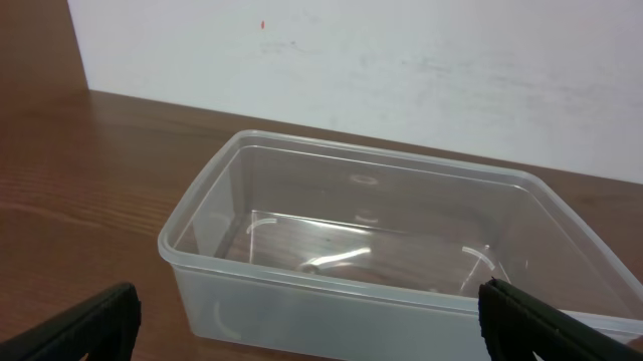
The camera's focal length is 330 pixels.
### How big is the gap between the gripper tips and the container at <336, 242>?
10.7 inches

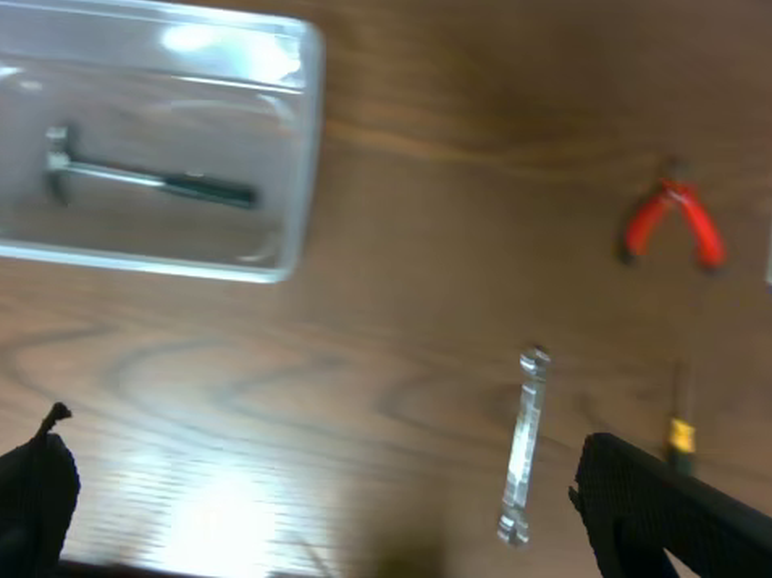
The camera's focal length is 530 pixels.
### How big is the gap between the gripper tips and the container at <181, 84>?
17.2 inches

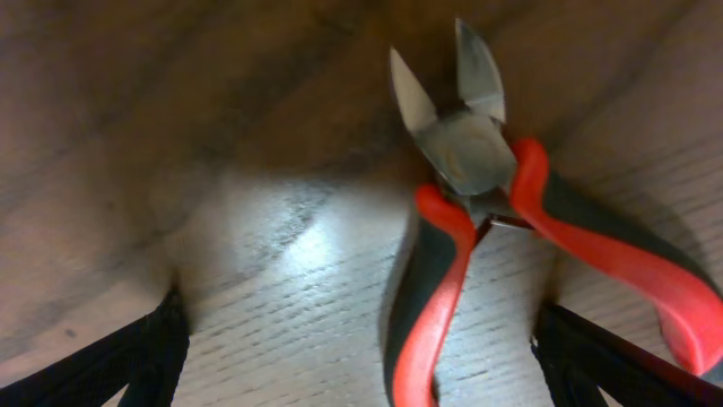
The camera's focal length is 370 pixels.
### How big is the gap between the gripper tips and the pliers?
2.2 inches

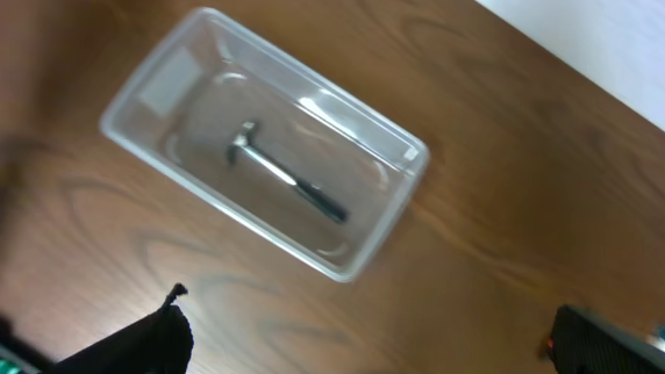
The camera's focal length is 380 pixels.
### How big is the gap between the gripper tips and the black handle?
16.3 inches

